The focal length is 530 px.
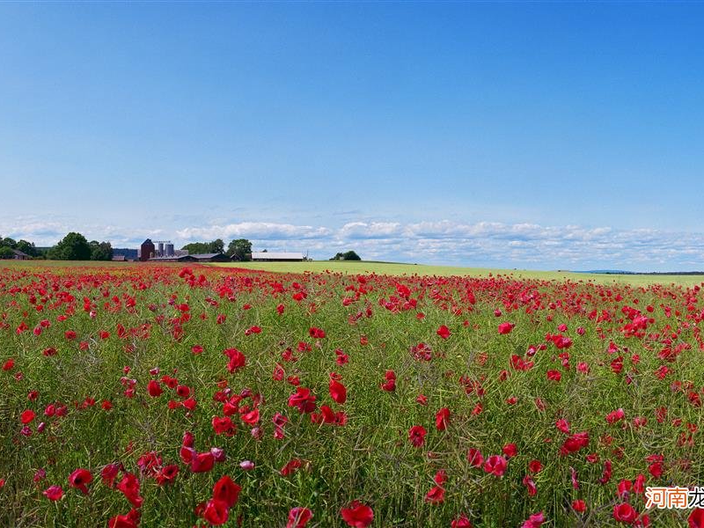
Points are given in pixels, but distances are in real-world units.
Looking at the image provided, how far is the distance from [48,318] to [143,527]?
4819 mm

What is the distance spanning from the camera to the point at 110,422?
126 inches

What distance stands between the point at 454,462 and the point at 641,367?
7.74ft

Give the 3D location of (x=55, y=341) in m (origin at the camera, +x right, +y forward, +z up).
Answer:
(-2.72, 4.80, -0.72)

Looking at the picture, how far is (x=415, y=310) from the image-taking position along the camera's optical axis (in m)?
6.54

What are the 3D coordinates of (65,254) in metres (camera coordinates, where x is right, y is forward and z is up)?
(-41.73, 75.99, 1.32)

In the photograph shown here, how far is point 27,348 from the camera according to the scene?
4.03m

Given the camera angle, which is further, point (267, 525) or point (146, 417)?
point (146, 417)

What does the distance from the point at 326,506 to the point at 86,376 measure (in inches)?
79.4

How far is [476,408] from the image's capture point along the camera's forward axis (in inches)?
92.0

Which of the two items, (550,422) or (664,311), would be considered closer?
(550,422)

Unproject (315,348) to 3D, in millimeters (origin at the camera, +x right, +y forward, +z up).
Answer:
(-289, 4156, -673)

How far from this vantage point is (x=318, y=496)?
2.32m

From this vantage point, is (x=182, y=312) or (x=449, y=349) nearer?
(x=449, y=349)

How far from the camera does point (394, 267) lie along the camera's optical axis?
34.0 metres

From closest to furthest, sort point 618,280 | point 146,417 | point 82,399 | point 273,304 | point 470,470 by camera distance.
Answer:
point 470,470 → point 146,417 → point 82,399 → point 273,304 → point 618,280

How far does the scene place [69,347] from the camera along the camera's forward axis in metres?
4.73

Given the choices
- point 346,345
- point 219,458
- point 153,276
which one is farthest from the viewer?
point 153,276

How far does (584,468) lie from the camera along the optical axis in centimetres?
271

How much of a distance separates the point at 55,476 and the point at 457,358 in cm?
234

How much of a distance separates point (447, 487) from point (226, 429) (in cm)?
98

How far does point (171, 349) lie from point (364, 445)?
2.33 meters

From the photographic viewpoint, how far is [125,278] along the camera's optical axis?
12.7 m
